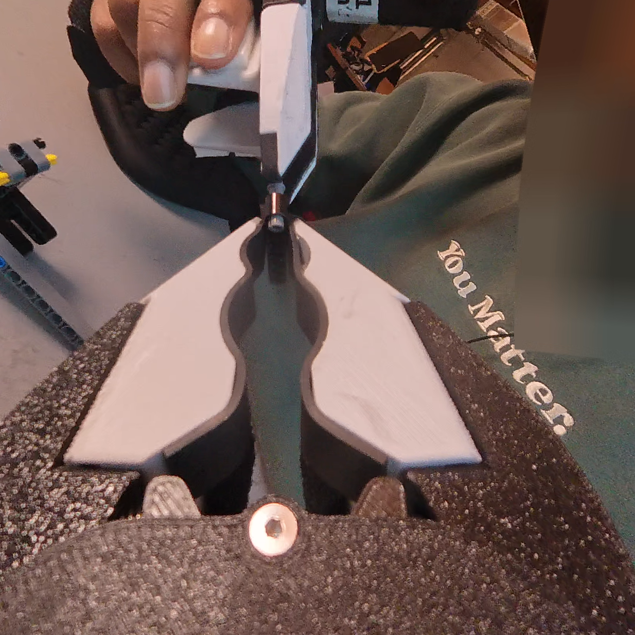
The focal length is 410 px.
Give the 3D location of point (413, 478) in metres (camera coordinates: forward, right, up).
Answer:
(0.067, 0.014, -0.023)

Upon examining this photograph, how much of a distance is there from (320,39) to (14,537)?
21.9 centimetres

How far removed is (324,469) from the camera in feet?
0.264

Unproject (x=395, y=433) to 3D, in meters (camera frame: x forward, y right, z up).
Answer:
(0.072, 0.012, -0.018)

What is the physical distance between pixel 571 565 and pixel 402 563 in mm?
23

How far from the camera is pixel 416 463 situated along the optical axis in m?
0.069

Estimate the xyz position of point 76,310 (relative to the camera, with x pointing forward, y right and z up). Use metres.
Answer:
(0.195, -0.120, 0.005)

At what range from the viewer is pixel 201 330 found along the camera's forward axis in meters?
0.088

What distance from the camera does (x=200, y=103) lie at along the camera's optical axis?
1.114 ft

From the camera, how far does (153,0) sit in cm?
12.6

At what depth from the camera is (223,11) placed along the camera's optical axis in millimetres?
128

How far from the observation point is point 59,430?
0.221ft

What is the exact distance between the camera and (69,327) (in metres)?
0.179

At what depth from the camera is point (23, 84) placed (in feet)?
0.771
